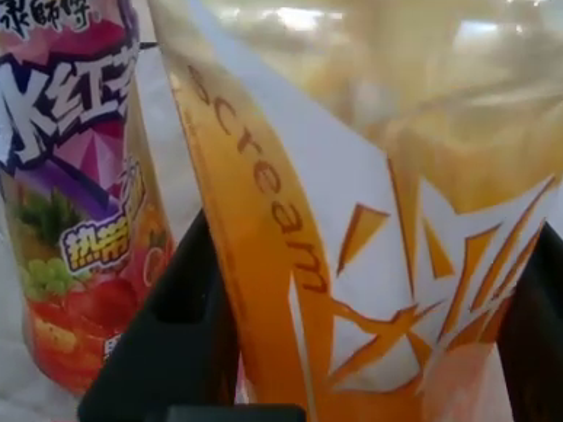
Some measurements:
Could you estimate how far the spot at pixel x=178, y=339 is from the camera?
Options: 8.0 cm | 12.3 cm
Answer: 8.0 cm
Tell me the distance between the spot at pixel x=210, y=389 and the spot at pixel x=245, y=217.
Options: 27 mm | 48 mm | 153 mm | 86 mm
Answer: 27 mm
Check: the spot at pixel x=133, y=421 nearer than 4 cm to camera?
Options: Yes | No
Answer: No
